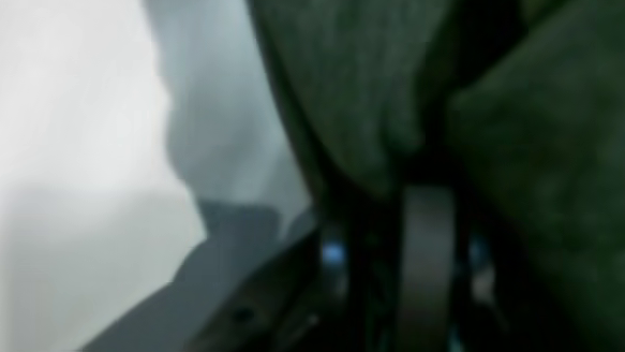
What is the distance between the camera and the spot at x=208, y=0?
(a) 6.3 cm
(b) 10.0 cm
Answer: b
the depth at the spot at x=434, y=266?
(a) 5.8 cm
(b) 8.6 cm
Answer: b
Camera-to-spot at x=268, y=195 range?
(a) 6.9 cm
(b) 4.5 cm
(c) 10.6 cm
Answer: c
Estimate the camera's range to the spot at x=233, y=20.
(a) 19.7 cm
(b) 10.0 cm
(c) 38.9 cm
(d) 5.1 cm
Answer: b
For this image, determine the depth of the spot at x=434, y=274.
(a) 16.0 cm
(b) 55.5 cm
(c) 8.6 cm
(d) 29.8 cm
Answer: c
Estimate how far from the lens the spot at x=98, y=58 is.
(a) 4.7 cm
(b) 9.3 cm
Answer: b
